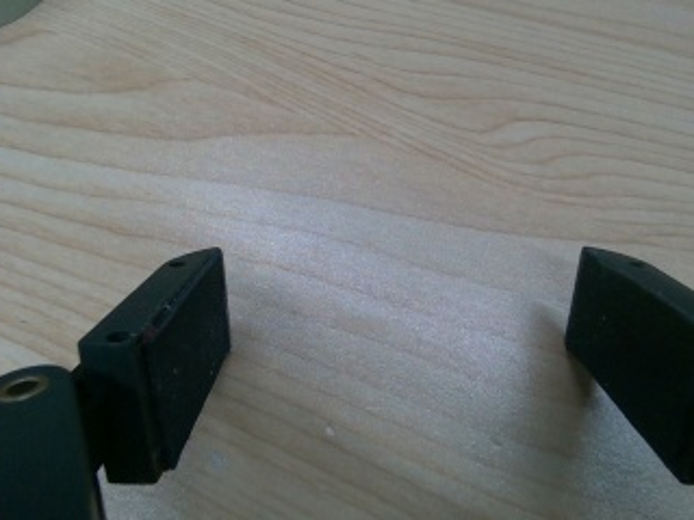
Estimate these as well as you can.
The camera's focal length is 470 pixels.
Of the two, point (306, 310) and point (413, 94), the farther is point (413, 94).
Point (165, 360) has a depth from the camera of 0.067m.
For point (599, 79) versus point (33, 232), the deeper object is point (599, 79).
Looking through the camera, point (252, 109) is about 0.136m away.
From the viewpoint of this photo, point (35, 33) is 0.153m away.
